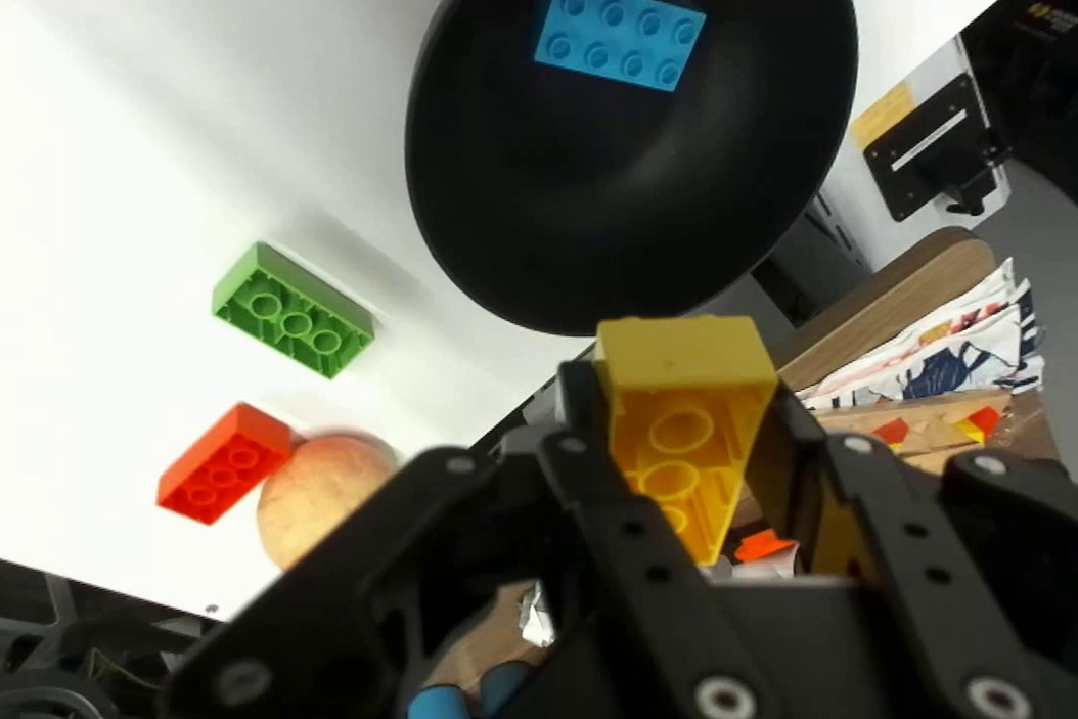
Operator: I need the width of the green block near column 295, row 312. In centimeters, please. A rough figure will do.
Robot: About 4 cm across.
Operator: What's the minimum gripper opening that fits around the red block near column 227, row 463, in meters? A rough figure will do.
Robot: Maybe 0.04 m.
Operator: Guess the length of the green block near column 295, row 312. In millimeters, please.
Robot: It comes to about 67 mm.
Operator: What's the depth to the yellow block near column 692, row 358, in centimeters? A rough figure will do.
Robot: Its depth is about 15 cm.
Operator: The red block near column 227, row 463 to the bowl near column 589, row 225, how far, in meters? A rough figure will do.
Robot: Just about 0.21 m.
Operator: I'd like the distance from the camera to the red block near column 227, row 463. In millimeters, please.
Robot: 375 mm.
